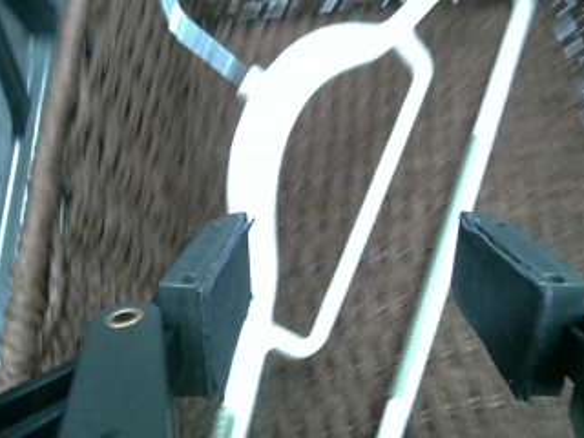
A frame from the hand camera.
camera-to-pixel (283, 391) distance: 19.4 centimetres
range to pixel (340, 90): 25.5 centimetres
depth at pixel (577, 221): 21.1 centimetres
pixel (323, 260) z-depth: 21.6 centimetres
